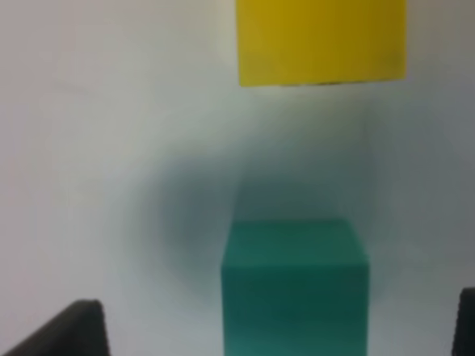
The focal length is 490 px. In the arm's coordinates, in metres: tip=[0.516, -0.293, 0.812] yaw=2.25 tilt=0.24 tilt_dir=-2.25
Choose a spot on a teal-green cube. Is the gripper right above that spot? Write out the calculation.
Teal-green cube: pixel (295, 276)
Going straight down, the gripper lands at: (270, 298)
Error right in the picture ~ 0.006 m
Error up in the picture ~ 0.006 m
Picture right, in the arm's axes = (cos(yaw), sin(yaw)) = (cos(2.25), sin(2.25)) = (-0.628, 0.778)
Picture up, in the arm's axes = (-sin(yaw), cos(yaw)) = (-0.778, -0.628)
Move = error right * picture right + error up * picture up = 0.006 * (-0.628, 0.778) + 0.006 * (-0.778, -0.628) = (-0.008, 0.001) m
Goal = tip + move = (0.516, -0.293) + (-0.008, 0.001) = (0.508, -0.292) m
Distance to move = sqrt((-0.008)**2 + 0.001**2) = 0.008 m
Lined up (within 0.02 m)? 0.008 < 0.02, so yes
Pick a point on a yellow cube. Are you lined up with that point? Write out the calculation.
Yellow cube: pixel (295, 42)
Going straight down, the gripper lands at: (270, 298)
Error right in the picture ~ 0.004 m
Error up in the picture ~ 0.066 m
Picture right, in the arm's axes = (cos(yaw), sin(yaw)) = (cos(2.25), sin(2.25)) = (-0.628, 0.778)
Picture up, in the arm's axes = (-sin(yaw), cos(yaw)) = (-0.778, -0.628)
Move = error right * picture right + error up * picture up = 0.004 * (-0.628, 0.778) + 0.066 * (-0.778, -0.628) = (-0.054, -0.038) m
Goal = tip + move = (0.516, -0.293) + (-0.054, -0.038) = (0.462, -0.331) m
Distance to move = sqrt((-0.054)**2 + (-0.038)**2) = 0.066 m
Lined up (within 0.02 m)? 0.066 >= 0.02, so no
